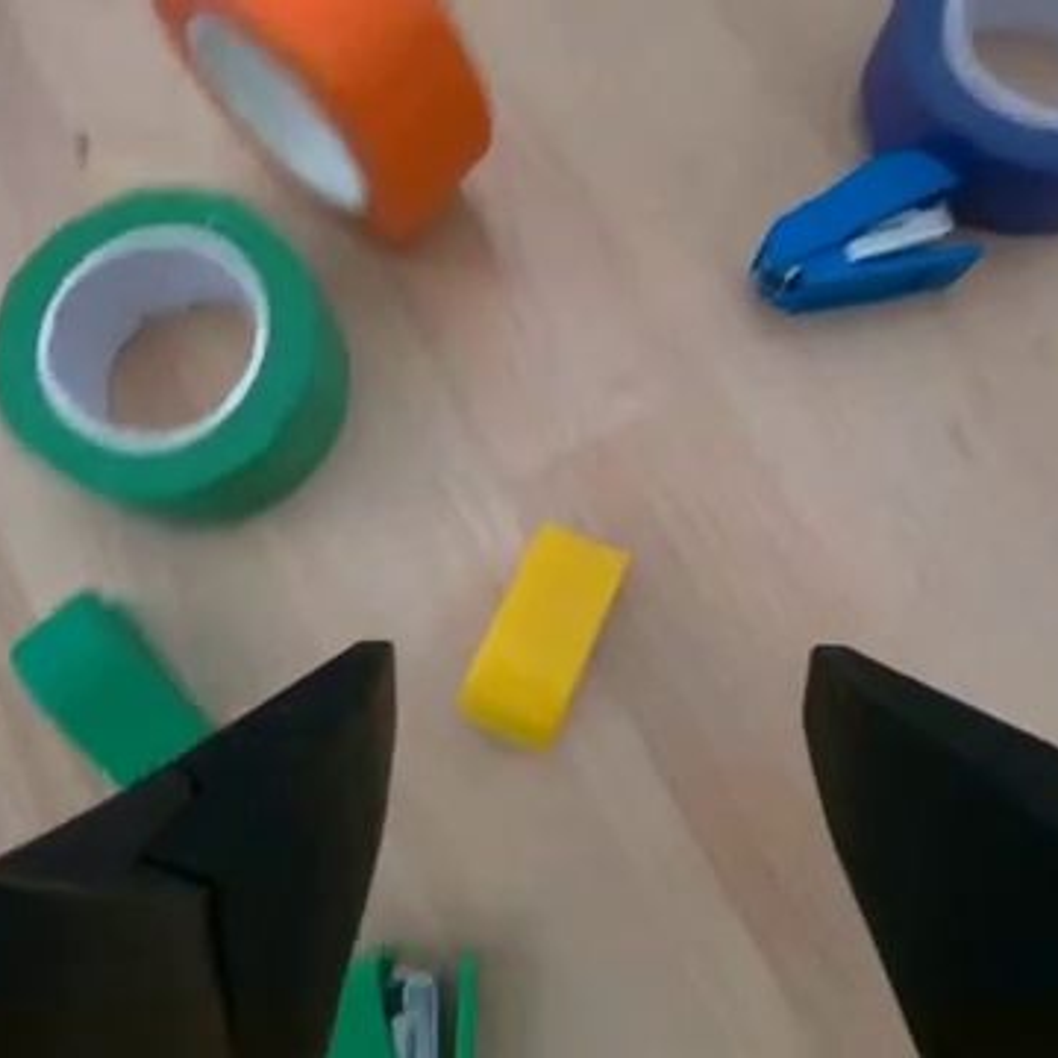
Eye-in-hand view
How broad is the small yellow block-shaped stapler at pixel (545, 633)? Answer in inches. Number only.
0.7
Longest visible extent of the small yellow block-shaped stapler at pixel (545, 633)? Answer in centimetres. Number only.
3.8
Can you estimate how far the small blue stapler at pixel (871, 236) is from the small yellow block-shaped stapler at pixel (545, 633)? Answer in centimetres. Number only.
9.7
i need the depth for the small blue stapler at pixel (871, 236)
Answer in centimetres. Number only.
18.0
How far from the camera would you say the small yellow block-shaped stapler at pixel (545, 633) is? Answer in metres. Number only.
0.163
